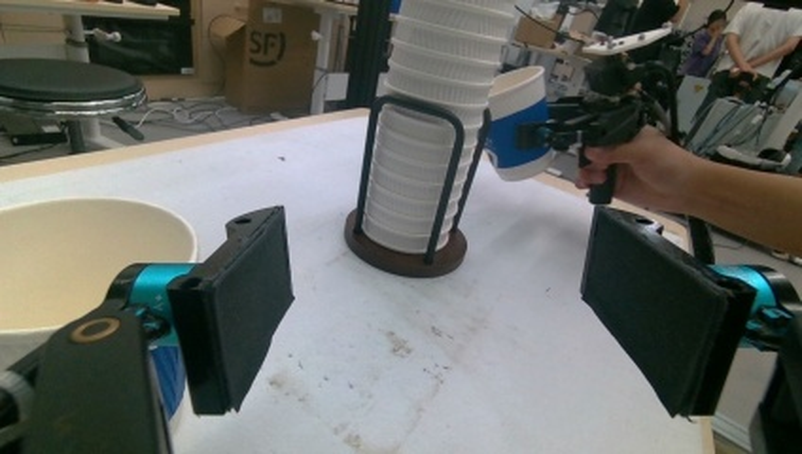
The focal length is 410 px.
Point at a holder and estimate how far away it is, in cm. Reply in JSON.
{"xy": [432, 263], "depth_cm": 32.4}
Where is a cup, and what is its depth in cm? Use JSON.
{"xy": [519, 108], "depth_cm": 38.0}
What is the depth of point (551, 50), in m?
2.42
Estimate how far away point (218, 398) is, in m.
0.07
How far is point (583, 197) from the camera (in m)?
0.56
